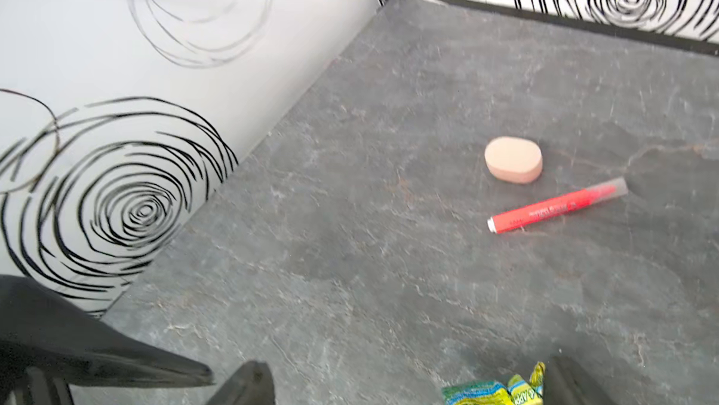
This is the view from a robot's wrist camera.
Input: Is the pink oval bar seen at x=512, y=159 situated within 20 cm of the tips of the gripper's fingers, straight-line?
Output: no
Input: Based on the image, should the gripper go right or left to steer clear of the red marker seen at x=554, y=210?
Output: left
